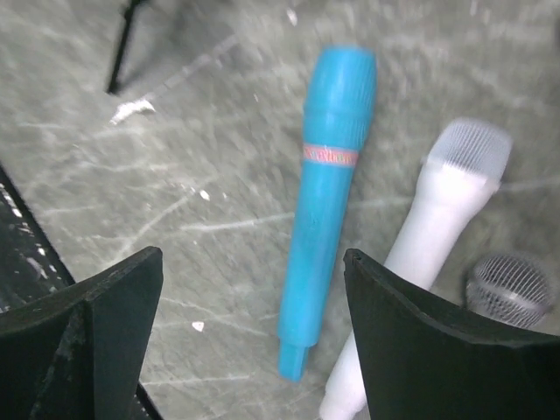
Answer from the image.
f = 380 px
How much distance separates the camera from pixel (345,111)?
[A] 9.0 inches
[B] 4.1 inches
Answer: A
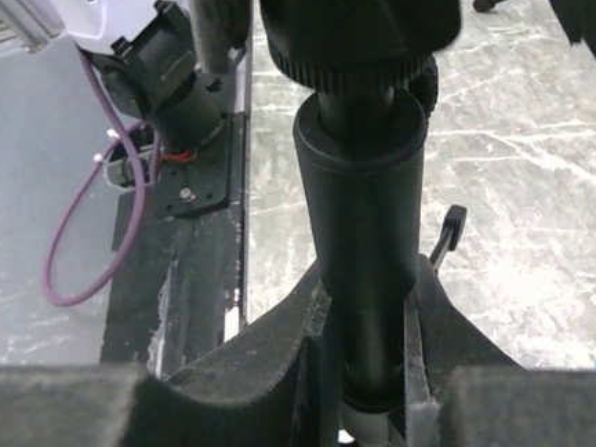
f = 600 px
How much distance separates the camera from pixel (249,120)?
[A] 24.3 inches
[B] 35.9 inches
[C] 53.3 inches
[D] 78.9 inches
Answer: A
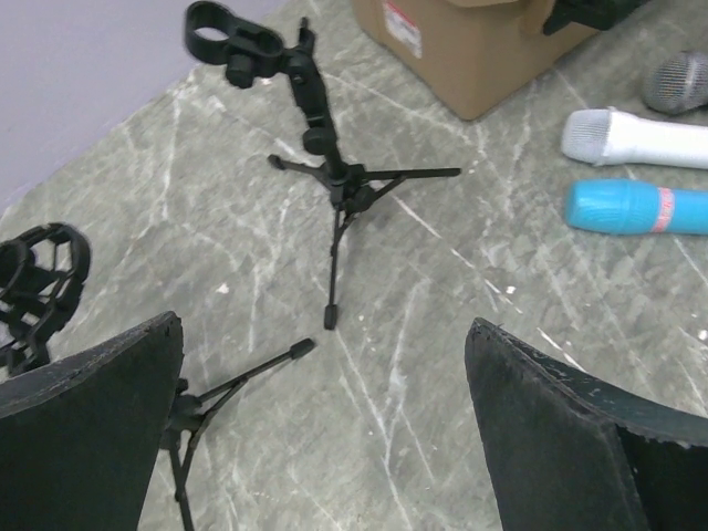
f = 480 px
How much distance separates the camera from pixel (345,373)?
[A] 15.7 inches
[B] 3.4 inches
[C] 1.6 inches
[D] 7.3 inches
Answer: A
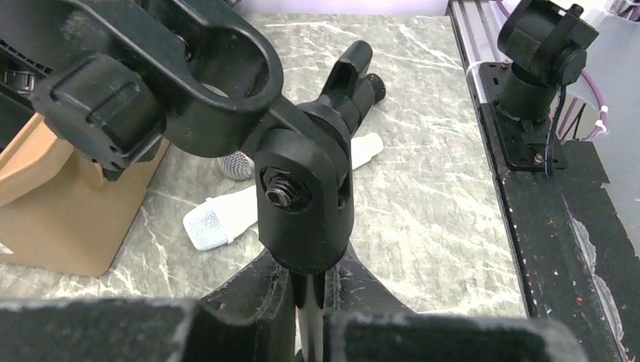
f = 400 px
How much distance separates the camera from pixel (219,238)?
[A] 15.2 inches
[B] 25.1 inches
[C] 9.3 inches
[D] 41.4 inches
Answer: A
